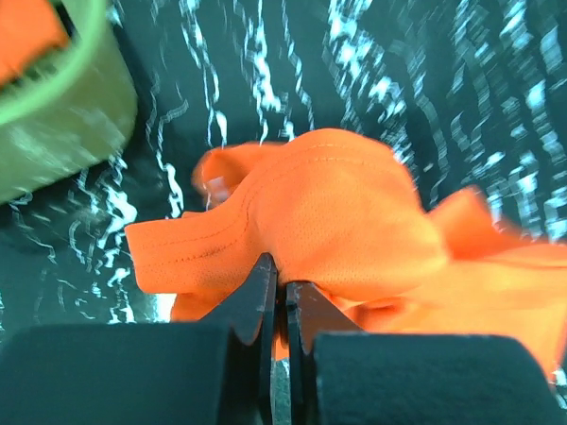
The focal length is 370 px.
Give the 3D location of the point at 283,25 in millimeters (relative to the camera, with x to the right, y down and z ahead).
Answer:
(0, -205, 404)

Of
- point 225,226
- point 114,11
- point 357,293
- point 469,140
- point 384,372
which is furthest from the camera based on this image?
point 469,140

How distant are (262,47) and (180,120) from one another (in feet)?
0.392

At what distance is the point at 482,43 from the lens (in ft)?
1.418

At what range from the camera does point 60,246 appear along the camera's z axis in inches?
13.65

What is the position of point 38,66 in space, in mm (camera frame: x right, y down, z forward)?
(-227, -135, 341)

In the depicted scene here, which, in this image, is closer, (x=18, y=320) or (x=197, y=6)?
(x=18, y=320)

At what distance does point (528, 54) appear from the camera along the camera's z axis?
438mm

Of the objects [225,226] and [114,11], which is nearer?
[225,226]

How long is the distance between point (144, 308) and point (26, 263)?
0.378 feet

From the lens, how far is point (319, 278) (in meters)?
0.120

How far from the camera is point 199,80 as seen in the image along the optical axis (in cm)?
38.4

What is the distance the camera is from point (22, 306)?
336mm

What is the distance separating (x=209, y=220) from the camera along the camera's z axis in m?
0.161

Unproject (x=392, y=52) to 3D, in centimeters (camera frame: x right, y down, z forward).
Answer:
(12.4, -18.2, 41.6)

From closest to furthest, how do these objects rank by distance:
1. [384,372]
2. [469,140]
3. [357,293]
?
[384,372], [357,293], [469,140]

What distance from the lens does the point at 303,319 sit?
0.270 feet

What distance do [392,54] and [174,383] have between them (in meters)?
0.451

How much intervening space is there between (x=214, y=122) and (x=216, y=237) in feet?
0.818

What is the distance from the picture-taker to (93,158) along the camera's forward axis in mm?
325

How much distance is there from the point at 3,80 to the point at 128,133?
0.363ft

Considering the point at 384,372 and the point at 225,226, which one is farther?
the point at 225,226

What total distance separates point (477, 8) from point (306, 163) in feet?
1.427
